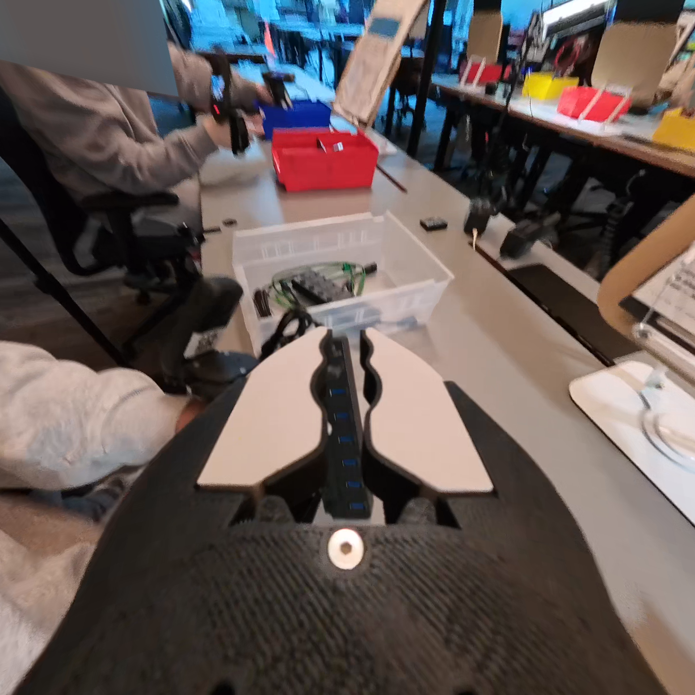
**Question:** Estimate how far the point at (546, 333) lies from the point at (380, 341) in the physical scene. I need it in cm. A rough figure will do. Format: JSON
**Answer:** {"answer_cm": 50}

**Question:** Which is at less depth: the table at pixel (489, 357) or the point at (319, 34)? Format: JSON
**Answer:** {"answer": "table at pixel (489, 357)"}

**Question:** Less than 500 centimetres between the lens and the point at (445, 126)? Format: JSON
**Answer:** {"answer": true}

**Question:** Is the point at (546, 333) in front of the point at (655, 281), as seen from the camera? Format: JSON
**Answer:** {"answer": false}

**Question:** Say which is nearer to the lens: the point at (380, 341) or the point at (424, 110). Format: JSON
**Answer:** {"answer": "point at (380, 341)"}

**Question:** Let me know the depth of the point at (456, 366). I need it in cm. A rough figure will do. Format: JSON
**Answer:** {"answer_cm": 44}

